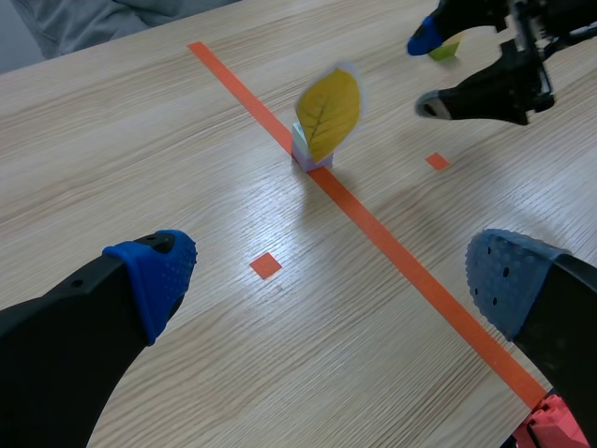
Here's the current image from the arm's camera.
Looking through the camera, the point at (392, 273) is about 0.317 m away.
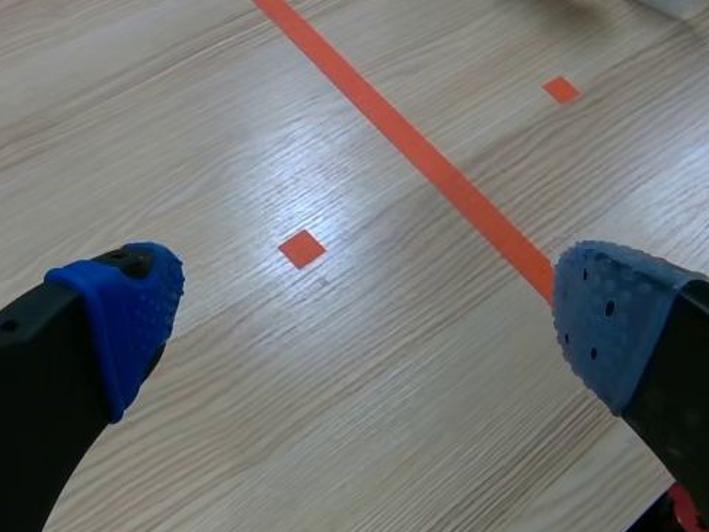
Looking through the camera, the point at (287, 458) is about 0.282 m away.
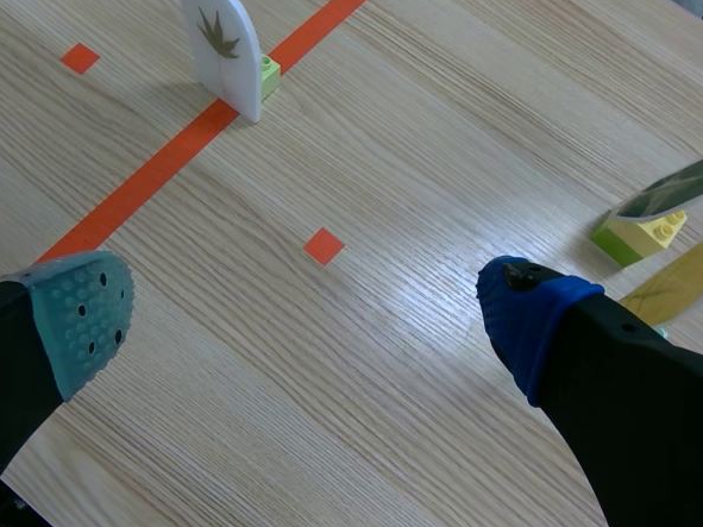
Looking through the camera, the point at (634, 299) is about 0.266 m away.
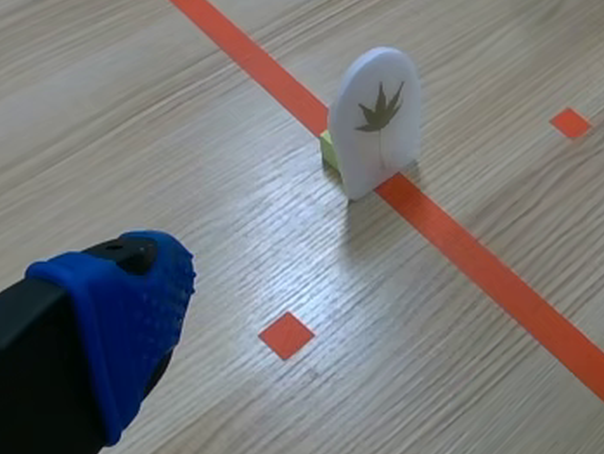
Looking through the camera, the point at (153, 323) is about 0.106 m away.
